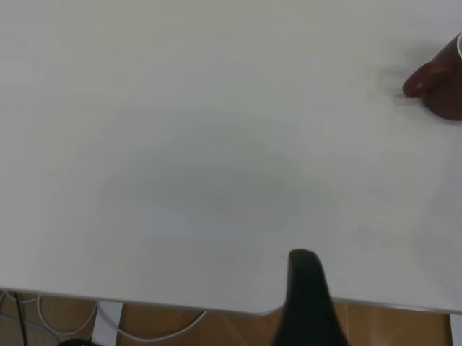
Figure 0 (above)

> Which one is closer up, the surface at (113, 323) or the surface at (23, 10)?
The surface at (23, 10).
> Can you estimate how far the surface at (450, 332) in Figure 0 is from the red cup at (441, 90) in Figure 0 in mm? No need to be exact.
About 766 mm.
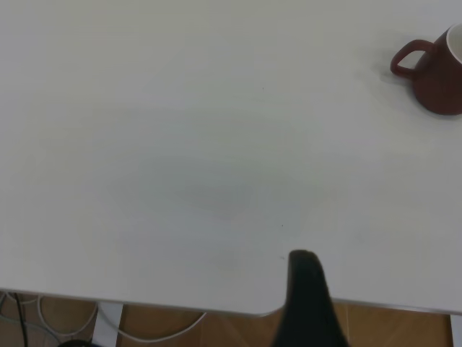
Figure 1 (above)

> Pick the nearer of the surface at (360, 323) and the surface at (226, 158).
The surface at (226, 158).
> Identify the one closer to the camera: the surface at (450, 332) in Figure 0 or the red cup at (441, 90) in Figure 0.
The red cup at (441, 90) in Figure 0.
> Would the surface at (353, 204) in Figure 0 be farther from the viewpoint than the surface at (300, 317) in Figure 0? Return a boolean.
True
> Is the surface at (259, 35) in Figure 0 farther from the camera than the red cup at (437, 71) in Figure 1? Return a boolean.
True
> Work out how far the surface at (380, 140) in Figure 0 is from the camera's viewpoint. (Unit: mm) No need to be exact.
About 475 mm.
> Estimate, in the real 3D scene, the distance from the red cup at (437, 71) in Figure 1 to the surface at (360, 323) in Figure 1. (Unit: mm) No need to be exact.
About 734 mm.
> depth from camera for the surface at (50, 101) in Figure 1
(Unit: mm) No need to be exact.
About 461 mm.
